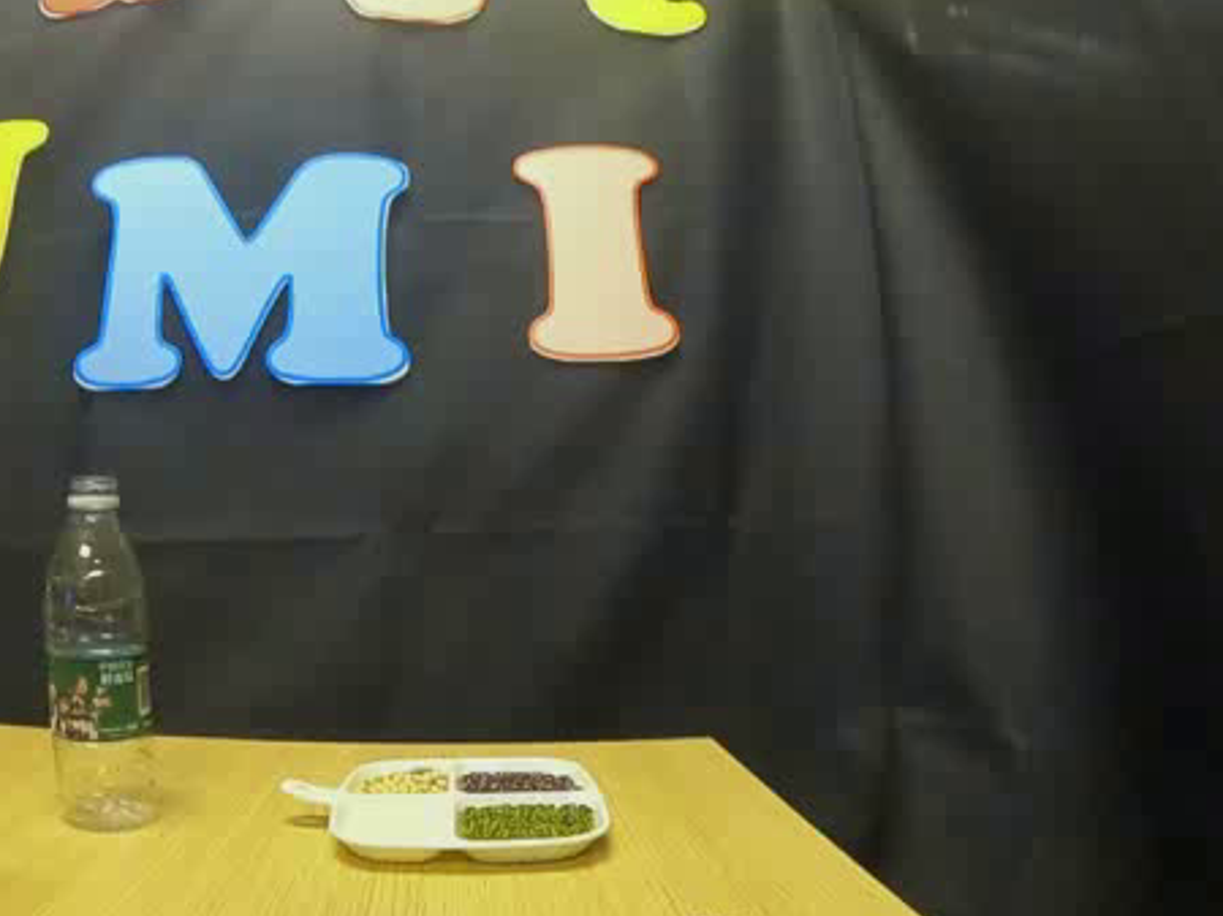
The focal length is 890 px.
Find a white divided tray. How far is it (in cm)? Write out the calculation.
Location: (390, 822)
Endpoints: (327, 809), (607, 809)
Apparent size = 607 - 327 = 280 px
Actual size ≈ 14.8 cm
Distance from the camera = focal length × actual size / apparent size = 890 × 14.8 / 280 = 47.0 cm
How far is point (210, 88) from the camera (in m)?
0.808
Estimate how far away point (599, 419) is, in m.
0.860
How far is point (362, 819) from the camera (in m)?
0.440
